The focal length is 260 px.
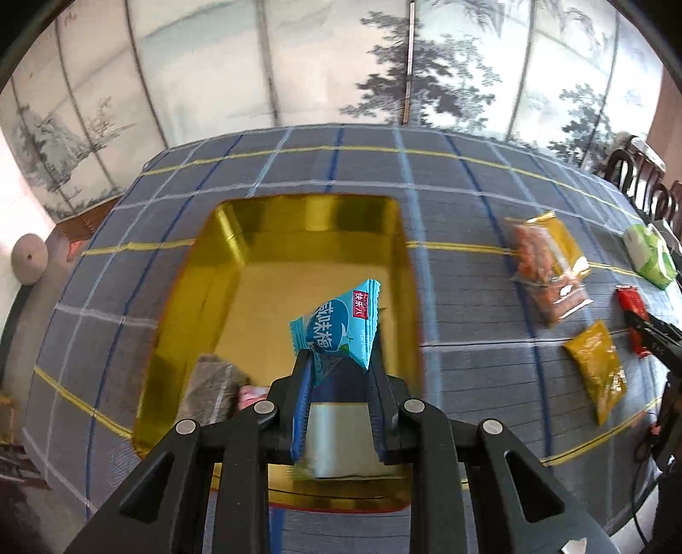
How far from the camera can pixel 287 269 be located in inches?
9.43

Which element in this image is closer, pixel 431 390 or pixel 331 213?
pixel 431 390

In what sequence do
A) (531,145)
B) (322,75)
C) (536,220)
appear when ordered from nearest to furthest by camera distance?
(536,220) → (322,75) → (531,145)

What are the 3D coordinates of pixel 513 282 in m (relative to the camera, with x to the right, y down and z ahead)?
(0.174, -0.007, 0.222)

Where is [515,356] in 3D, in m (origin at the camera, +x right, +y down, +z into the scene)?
(0.147, 0.056, 0.180)

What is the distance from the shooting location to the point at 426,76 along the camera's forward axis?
0.638 meters

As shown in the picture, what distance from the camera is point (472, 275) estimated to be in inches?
9.01

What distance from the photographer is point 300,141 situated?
1.323 ft

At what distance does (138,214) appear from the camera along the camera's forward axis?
31.9 centimetres

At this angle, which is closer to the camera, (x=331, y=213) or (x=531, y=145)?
(x=331, y=213)

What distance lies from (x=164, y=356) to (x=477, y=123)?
3.810 feet

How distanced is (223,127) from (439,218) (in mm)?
964

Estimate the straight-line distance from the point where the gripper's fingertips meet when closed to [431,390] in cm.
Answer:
8.7

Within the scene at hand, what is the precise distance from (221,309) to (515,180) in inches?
18.01

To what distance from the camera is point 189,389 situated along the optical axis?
140mm

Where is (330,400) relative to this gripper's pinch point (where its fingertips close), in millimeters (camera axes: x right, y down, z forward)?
(-5, 31, 14)

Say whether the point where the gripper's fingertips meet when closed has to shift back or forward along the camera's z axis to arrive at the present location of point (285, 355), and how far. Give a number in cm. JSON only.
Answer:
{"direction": "forward", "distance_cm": 6.3}

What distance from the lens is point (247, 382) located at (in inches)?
6.92

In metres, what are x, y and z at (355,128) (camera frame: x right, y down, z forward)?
(0.030, -0.306, 0.432)

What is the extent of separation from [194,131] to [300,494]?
116.3 cm

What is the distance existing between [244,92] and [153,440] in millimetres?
1038

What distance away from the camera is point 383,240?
25.3cm

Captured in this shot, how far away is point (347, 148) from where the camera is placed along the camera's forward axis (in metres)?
0.379

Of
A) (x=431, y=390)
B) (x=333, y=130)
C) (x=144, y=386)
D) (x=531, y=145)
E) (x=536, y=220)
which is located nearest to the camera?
(x=144, y=386)

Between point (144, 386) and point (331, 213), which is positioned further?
point (331, 213)

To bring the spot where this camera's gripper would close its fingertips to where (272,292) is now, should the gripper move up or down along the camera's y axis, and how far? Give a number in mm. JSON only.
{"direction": "up", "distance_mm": 33}

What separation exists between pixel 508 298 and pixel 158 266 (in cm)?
37.4
